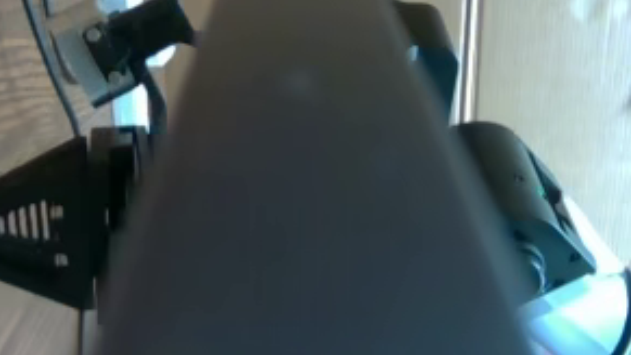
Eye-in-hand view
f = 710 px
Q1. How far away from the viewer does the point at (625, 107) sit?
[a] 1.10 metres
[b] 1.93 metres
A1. [a] 1.10 metres

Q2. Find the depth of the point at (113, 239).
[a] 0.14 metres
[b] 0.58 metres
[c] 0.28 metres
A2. [c] 0.28 metres

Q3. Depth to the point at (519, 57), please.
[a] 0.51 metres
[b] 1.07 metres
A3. [b] 1.07 metres

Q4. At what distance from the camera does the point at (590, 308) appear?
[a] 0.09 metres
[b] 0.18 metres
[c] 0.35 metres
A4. [c] 0.35 metres

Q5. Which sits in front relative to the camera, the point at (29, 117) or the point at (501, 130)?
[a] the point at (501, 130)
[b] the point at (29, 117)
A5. [a] the point at (501, 130)

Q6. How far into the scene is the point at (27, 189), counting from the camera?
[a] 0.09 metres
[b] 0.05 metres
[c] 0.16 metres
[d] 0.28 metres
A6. [d] 0.28 metres

